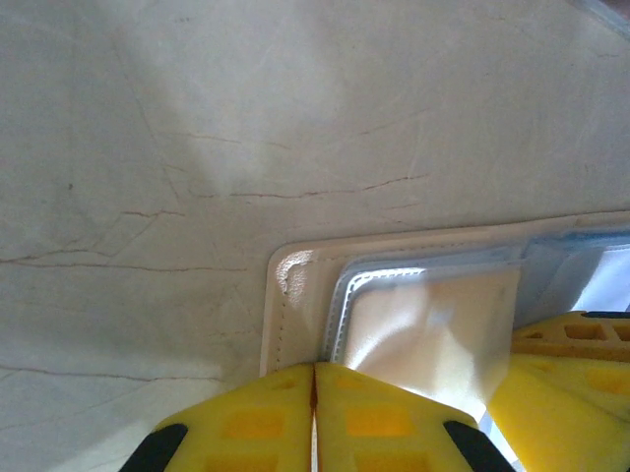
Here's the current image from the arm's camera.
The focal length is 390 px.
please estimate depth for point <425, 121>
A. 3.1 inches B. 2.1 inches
A
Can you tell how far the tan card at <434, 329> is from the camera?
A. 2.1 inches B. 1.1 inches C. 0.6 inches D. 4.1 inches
D
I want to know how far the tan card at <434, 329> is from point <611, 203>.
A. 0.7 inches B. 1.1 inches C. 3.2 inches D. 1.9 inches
C
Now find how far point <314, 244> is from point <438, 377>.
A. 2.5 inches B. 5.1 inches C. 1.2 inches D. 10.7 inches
A
